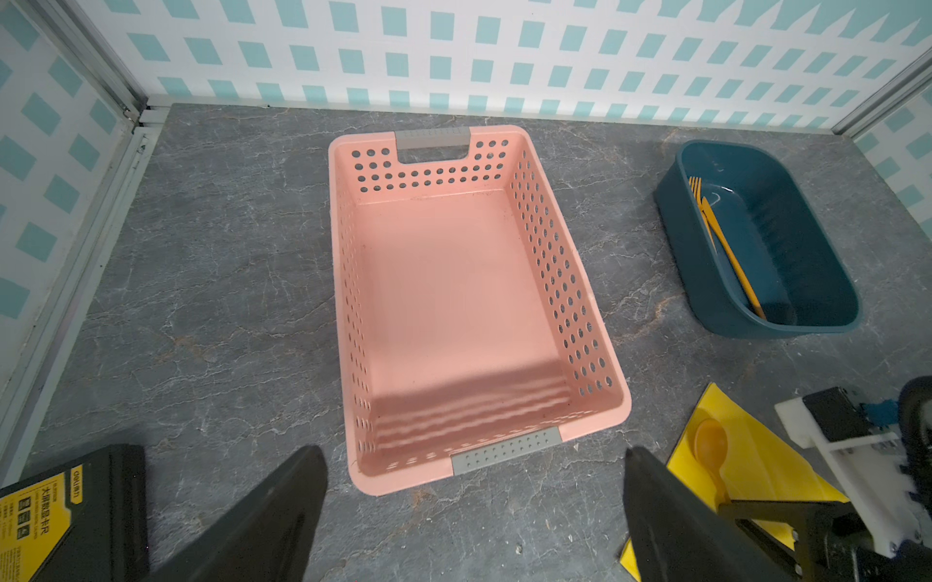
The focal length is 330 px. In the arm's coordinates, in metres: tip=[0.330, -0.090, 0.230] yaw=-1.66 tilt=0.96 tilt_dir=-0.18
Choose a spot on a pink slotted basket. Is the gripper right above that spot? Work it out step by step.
Pink slotted basket: pixel (480, 370)
Spot straight below the gripper: (442, 468)
Gap right in the picture ≈ 0.040 m
Gap up in the picture ≈ 0.081 m
Picture right, in the arm's axes = (cos(yaw), sin(yaw)) = (cos(-1.66), sin(-1.66)) = (-0.089, -0.996)
Picture up, in the arm's axes = (-sin(yaw), cos(yaw)) = (0.996, -0.089)
Move = gap right * picture right + gap up * picture up = 0.040 * (-0.089, -0.996) + 0.081 * (0.996, -0.089) = (0.077, -0.047) m
Goal = tip + move = (0.330, -0.090) + (0.077, -0.047) = (0.407, -0.137) m
Distance to move = sqrt(0.077^2 + (-0.047)^2) = 0.090 m
Lined up (within 0.02 m)? 0.090 >= 0.02, so no
